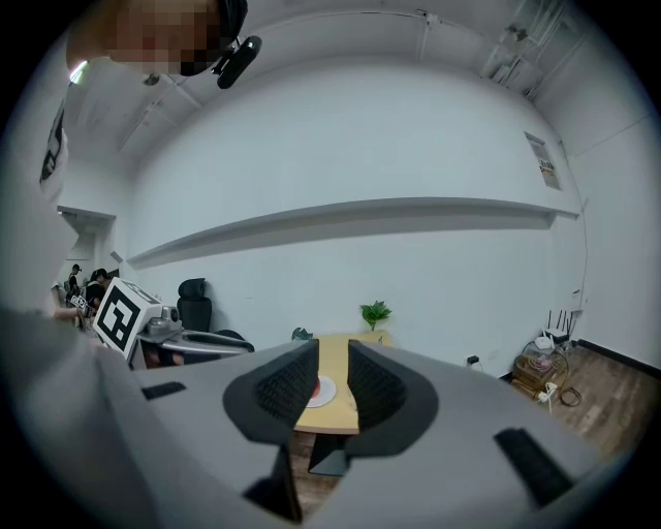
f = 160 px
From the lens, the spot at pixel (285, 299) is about 100.9 centimeters away.
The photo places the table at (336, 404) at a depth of 40.7 centimeters.
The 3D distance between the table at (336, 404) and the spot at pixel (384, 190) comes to 96.1 centimeters.
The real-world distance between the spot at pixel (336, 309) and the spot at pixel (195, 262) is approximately 129.6 centimeters.
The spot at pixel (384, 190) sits 76.4 centimeters from the camera.
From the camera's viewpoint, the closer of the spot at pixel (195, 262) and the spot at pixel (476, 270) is the spot at pixel (476, 270).
